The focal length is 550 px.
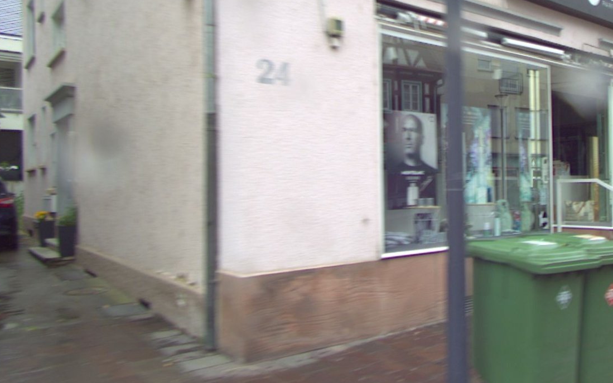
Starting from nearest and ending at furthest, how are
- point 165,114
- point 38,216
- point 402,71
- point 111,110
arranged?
point 165,114, point 111,110, point 402,71, point 38,216

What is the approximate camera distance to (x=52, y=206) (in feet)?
38.5

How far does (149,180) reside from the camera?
263 inches

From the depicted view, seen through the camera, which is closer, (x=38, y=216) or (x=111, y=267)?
(x=111, y=267)

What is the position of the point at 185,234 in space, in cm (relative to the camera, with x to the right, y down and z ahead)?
(-118, 42, 569)

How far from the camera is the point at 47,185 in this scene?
12.7 metres

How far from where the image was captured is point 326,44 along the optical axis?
16.6 feet

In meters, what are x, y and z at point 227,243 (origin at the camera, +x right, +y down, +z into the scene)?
(-0.66, 0.42, 4.83)

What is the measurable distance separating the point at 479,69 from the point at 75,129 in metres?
6.96

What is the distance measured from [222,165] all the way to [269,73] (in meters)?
0.86

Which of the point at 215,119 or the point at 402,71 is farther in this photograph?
the point at 402,71

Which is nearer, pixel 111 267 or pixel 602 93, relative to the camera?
pixel 111 267

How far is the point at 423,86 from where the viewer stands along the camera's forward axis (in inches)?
380

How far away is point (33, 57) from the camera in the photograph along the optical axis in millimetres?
14166

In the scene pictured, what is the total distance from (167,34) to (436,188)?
3.70 meters

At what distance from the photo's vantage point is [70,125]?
10.3 metres

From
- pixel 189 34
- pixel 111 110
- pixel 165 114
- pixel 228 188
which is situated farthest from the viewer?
pixel 111 110

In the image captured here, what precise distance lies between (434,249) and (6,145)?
22.8 m

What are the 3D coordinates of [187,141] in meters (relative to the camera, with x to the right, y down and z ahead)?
(-1.15, -0.48, 5.62)

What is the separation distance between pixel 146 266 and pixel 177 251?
109 cm

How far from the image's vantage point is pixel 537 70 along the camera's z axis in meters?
7.22

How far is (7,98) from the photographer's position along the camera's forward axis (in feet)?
77.4

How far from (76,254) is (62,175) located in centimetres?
226
